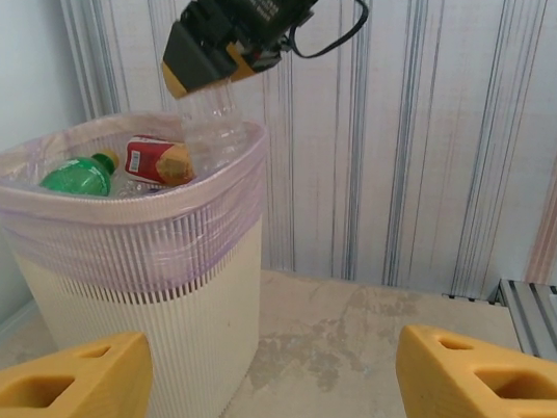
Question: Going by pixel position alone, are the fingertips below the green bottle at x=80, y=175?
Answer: Yes

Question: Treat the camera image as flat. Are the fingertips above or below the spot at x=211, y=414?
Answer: Above

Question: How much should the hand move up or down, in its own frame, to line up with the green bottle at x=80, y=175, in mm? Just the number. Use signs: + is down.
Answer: 97

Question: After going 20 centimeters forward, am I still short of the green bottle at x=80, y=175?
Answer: Yes

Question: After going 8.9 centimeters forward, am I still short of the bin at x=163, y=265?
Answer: Yes

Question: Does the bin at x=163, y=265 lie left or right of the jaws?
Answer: left

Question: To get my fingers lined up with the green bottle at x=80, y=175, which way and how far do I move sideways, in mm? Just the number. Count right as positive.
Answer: -204

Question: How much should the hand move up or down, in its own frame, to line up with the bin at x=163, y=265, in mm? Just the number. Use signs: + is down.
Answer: 122

